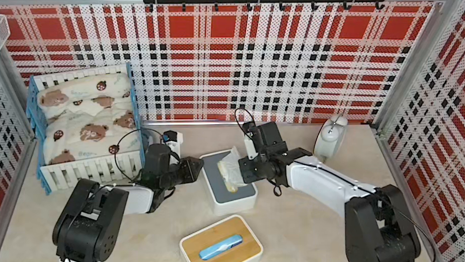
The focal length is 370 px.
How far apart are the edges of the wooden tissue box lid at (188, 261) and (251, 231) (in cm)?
17.6
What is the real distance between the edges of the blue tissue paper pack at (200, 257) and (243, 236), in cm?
12.1
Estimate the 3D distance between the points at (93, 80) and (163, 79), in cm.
21.7
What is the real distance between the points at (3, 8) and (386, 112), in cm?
117.7
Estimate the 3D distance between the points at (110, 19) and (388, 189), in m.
0.797
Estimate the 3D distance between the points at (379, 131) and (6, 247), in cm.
120.4
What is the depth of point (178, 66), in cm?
113.8
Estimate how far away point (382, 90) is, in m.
1.179
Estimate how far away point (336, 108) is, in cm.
123.5
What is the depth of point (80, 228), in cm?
61.0
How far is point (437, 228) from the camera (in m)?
1.004
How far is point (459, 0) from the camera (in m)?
0.905
